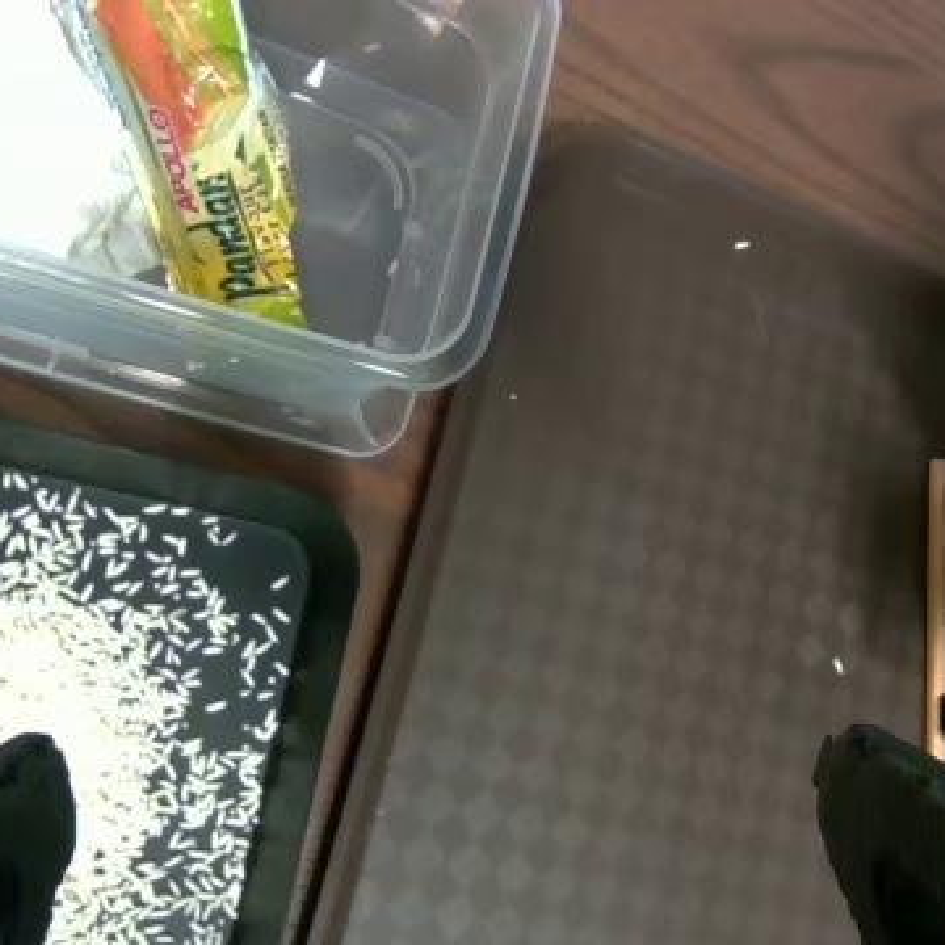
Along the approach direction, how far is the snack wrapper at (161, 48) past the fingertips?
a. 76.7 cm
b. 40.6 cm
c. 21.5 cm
c. 21.5 cm

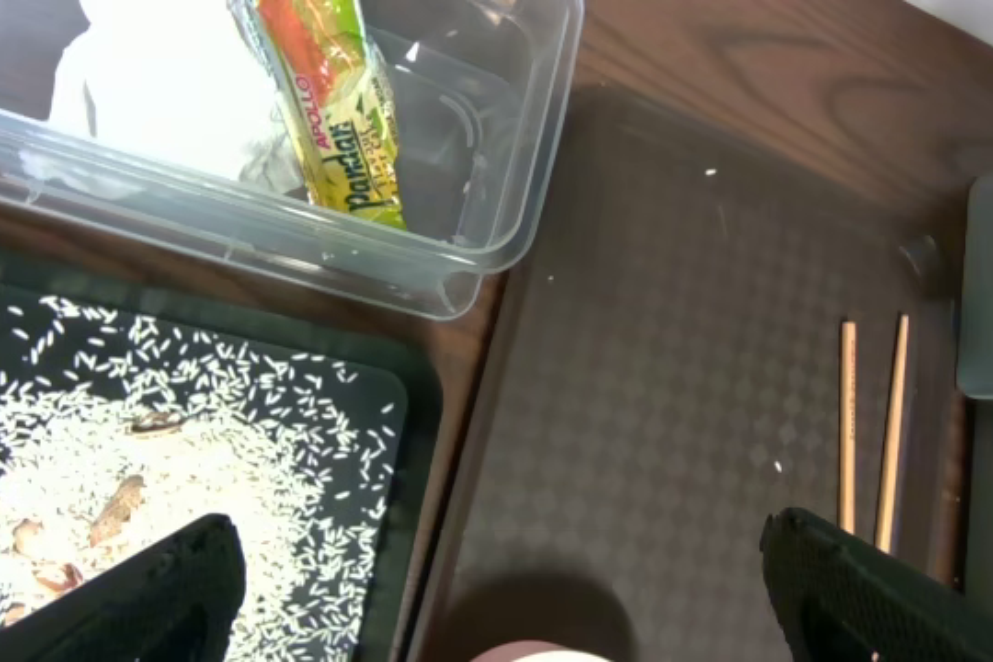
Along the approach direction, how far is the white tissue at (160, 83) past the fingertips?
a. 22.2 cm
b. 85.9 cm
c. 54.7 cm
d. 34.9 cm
a. 22.2 cm

